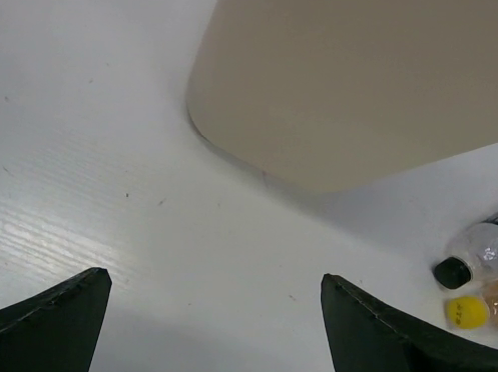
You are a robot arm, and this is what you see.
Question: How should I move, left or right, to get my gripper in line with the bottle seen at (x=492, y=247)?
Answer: right

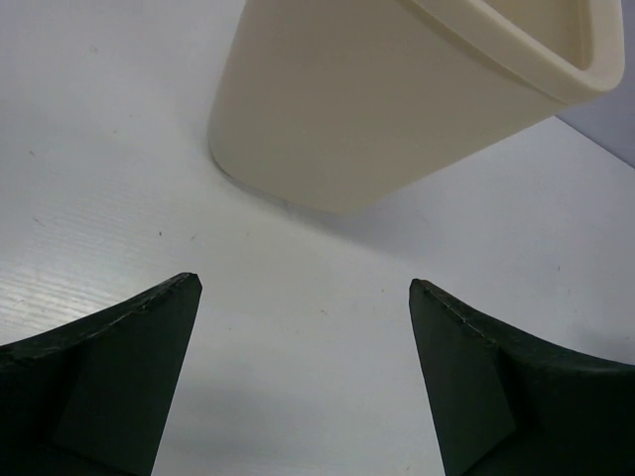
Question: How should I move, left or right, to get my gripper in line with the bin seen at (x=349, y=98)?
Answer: right

